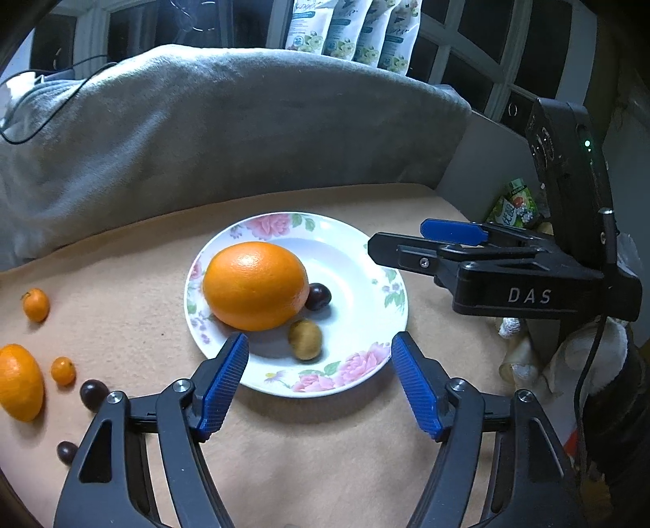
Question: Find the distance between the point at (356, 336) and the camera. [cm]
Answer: Looks like 19 centimeters.

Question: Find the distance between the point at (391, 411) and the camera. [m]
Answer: Roughly 0.16 meters.

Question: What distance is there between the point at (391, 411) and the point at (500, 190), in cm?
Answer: approx 71 centimeters

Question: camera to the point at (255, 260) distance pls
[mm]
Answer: Roughly 156 millimeters from the viewpoint.

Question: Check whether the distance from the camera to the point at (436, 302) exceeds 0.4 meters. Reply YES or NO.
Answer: NO

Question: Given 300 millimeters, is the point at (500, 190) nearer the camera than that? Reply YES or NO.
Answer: NO

